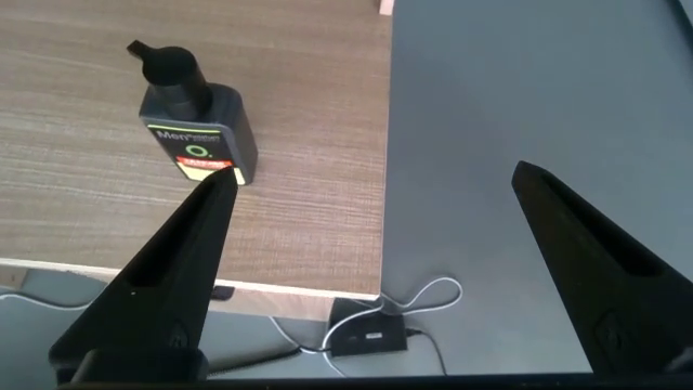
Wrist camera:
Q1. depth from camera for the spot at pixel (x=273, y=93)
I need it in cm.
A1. 36.8 cm from the camera.

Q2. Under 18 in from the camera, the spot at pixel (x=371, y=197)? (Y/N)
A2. Y

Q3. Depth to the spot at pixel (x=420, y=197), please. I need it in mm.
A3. Roughly 1104 mm from the viewpoint.

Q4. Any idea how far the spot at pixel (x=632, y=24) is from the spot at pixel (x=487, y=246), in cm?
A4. ~118.3 cm

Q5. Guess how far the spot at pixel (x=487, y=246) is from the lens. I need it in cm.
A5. 106.5 cm or so.

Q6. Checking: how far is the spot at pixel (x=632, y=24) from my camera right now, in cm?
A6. 140.4 cm from the camera.

